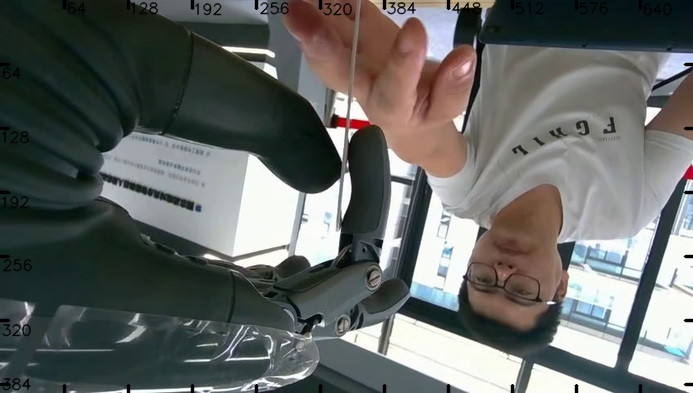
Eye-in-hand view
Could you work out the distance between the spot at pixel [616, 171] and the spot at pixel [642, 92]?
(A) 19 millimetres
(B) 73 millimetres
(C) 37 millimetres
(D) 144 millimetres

D

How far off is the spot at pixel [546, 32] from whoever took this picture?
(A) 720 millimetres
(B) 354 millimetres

B

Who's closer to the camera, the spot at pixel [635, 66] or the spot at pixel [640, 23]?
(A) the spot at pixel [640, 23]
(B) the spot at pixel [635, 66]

A

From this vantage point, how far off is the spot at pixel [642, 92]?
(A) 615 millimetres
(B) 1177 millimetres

A

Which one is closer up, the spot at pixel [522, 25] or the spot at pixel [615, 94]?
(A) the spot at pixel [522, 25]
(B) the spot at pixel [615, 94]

A

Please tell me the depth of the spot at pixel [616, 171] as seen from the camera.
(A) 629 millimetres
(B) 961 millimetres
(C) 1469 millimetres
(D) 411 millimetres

A

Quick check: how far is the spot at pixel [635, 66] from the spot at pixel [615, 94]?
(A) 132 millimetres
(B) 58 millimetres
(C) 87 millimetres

B

